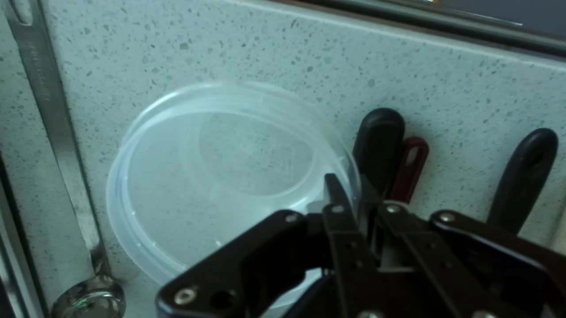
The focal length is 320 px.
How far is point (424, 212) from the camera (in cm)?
26.0
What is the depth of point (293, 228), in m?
0.11
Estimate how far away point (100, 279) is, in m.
0.29
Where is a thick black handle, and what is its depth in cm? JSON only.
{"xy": [529, 164], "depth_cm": 21.6}
